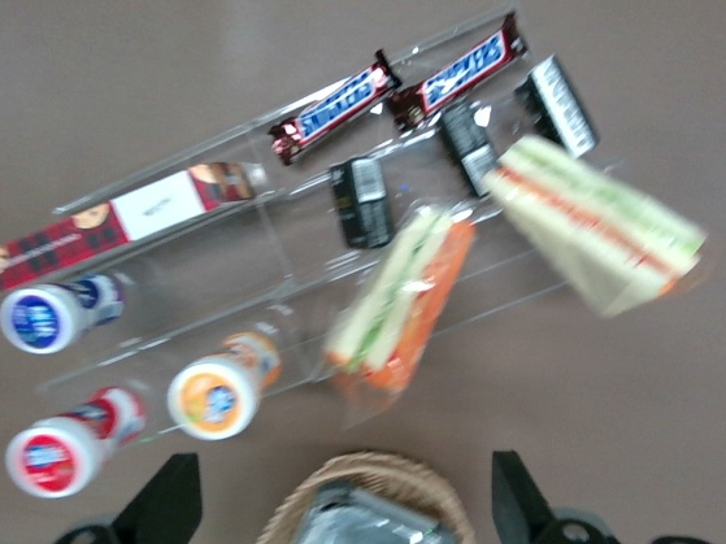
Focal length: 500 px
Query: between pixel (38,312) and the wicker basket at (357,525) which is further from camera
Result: the wicker basket at (357,525)
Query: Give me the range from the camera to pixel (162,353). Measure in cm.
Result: 58.6cm
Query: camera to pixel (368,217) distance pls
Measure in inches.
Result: 15.6in
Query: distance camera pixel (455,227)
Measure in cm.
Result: 36.8cm
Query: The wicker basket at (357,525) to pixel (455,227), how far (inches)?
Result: 13.5in
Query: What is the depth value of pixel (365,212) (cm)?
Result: 39.5cm
